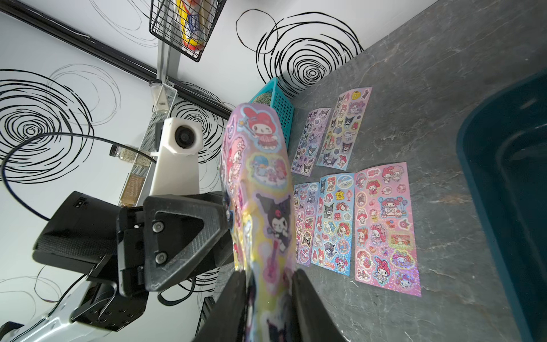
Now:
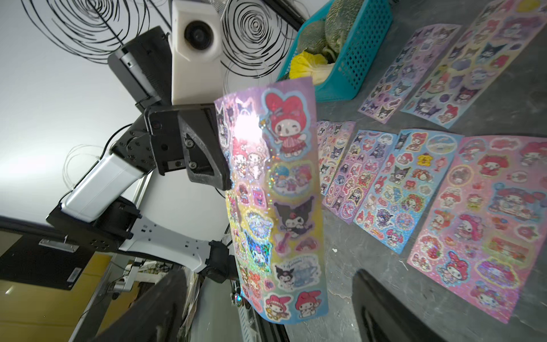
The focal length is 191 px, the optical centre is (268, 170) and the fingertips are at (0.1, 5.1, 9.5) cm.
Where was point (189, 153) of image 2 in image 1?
[158, 241]
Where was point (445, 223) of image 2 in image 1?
[365, 236]
